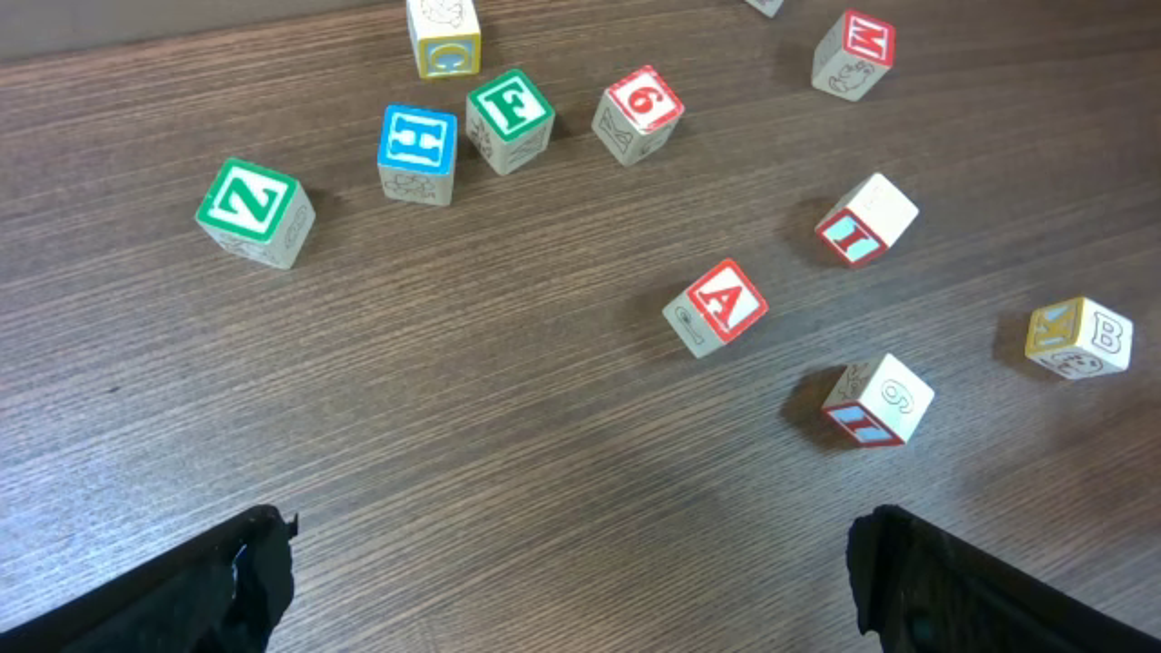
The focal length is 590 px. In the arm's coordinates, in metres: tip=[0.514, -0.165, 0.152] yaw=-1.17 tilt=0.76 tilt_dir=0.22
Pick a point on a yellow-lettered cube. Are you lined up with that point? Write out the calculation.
Yellow-lettered cube: pixel (1080, 340)
Where the gripper would land if lowered straight down: (510, 515)
Offset right in the picture ≈ 0.278 m
Offset up in the picture ≈ 0.085 m
Picture right, in the arm's axes = (cos(yaw), sin(yaw)) = (cos(-1.17), sin(-1.17)) = (0.390, -0.921)
Picture up, in the arm's axes = (-sin(yaw), cos(yaw)) = (0.921, 0.390)
Move = offset right × picture right + offset up × picture up = 0.278 × (0.390, -0.921) + 0.085 × (0.921, 0.390) = (0.187, -0.223) m
Target = tip + move = (0.514, -0.165) + (0.187, -0.223) = (0.701, -0.388) m
Distance to move = √(0.187² + (-0.223)²) = 0.291 m
Lined up (within 0.02 m)? 0.291 ≥ 0.02, so no
